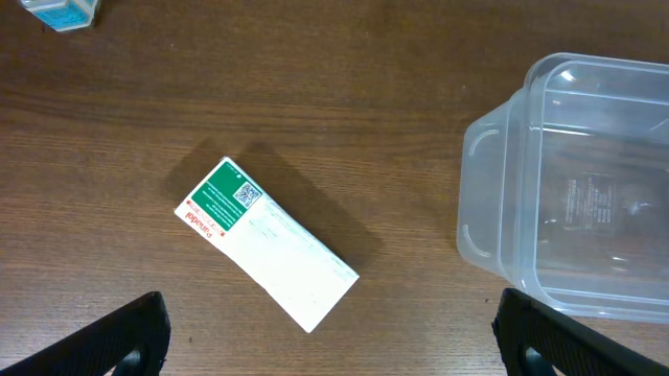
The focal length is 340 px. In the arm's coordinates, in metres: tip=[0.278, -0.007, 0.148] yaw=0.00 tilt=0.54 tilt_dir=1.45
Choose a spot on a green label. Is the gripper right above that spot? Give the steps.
Green label: pixel (228, 193)
Spot straight below the gripper: (319, 256)
Gap right in the image ≈ -0.060 m
Gap up in the image ≈ 0.041 m
Image right, in the arm's axes = (cos(yaw), sin(yaw)) = (cos(0.00), sin(0.00)) = (1.000, 0.000)
Image up, in the arm's axes = (-sin(yaw), cos(yaw)) = (0.000, 1.000)
Move = gap right × image right + gap up × image up = -0.060 × (1.000, 0.000) + 0.041 × (0.000, 1.000) = (-0.060, 0.041) m
Target = tip + move = (0.278, -0.007) + (-0.060, 0.041) = (0.218, 0.034) m
Length of the move = √((-0.060)² + 0.041²) = 0.073 m
Lined up (within 0.02 m)? 0.073 ≥ 0.02, so no
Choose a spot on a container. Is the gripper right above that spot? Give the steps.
Container: pixel (562, 210)
Spot straight below the gripper: (319, 256)
Gap right in the image ≈ 0.196 m
Gap up in the image ≈ 0.033 m
Image right, in the arm's axes = (cos(yaw), sin(yaw)) = (cos(0.00), sin(0.00)) = (1.000, 0.000)
Image up, in the arm's axes = (-sin(yaw), cos(yaw)) = (0.000, 1.000)
Move = gap right × image right + gap up × image up = 0.196 × (1.000, 0.000) + 0.033 × (0.000, 1.000) = (0.196, 0.033) m
Target = tip + move = (0.278, -0.007) + (0.196, 0.033) = (0.474, 0.026) m
Length of the move = √(0.196² + 0.033²) = 0.199 m
Lined up (within 0.02 m)? 0.199 ≥ 0.02, so no
